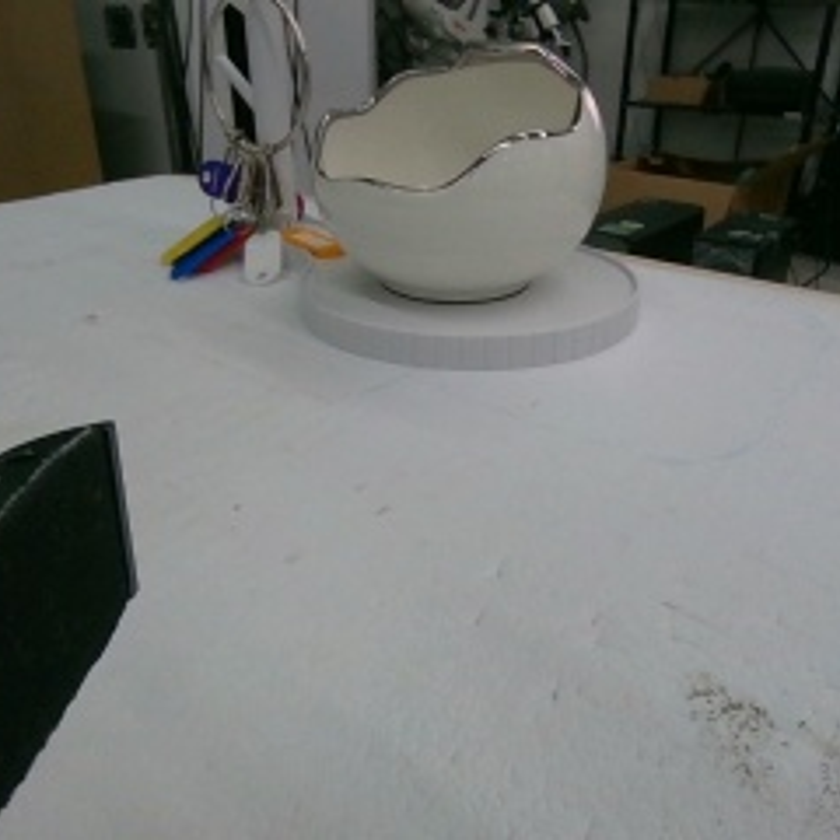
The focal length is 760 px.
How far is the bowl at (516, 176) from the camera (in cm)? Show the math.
Real span ≈ 12.0 cm
Opposite edges: (332, 223), (602, 138)
Apparent span = sqrt((602 - 332)^2 + (223 - 138)^2) = 283 px
Distance from the camera = focal length * real span / apparent span = 760 * 12.0 / 283 = 32.2 cm
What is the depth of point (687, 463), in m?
0.245
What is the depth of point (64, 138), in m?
1.671
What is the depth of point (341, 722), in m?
0.160
